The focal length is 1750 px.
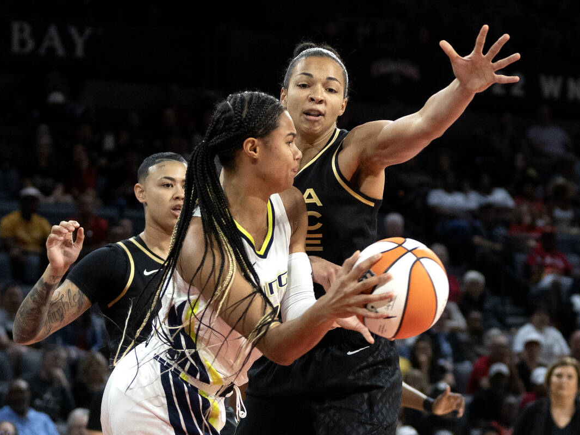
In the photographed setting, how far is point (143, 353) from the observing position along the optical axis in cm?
660

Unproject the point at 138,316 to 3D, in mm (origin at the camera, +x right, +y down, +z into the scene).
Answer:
(-607, 399, 7023)

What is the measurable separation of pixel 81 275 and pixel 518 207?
18.9m

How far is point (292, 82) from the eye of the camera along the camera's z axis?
7609mm

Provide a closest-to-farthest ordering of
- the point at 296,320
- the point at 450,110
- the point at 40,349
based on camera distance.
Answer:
1. the point at 296,320
2. the point at 450,110
3. the point at 40,349

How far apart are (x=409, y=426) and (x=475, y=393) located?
2.52 m

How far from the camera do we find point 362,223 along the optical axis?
7.45 meters

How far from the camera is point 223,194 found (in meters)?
6.22

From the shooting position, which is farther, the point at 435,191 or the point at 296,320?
the point at 435,191

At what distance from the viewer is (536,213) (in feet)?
90.2

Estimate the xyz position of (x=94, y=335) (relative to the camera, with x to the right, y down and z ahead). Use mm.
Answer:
(-1942, 1174, 17341)

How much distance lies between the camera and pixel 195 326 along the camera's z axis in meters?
6.18

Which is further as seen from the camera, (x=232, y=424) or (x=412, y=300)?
(x=232, y=424)

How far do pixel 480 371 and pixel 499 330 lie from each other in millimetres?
2988

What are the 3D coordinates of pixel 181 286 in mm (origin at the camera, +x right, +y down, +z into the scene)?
(-386, 244, 6203)

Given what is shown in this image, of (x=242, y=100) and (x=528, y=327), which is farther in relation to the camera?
(x=528, y=327)

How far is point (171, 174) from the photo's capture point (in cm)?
863

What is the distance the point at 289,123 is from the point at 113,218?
49.8ft

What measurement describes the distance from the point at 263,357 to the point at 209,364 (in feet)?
3.82

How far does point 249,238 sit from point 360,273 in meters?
1.11

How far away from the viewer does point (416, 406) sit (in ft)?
30.1

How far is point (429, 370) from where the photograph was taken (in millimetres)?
18611

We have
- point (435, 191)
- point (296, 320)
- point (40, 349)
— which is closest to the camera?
point (296, 320)
